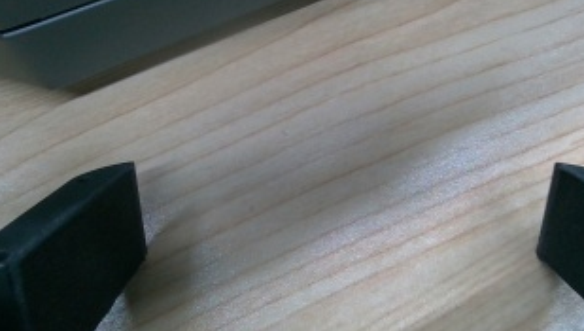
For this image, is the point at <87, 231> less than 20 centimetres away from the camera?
yes
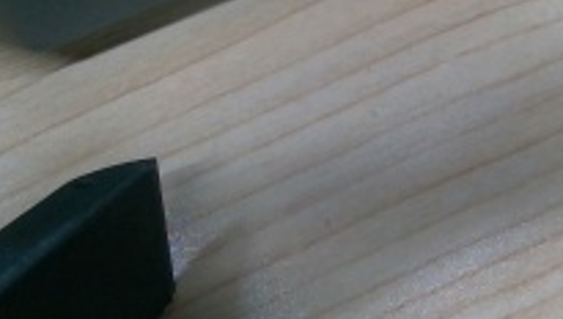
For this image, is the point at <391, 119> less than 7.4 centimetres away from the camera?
no
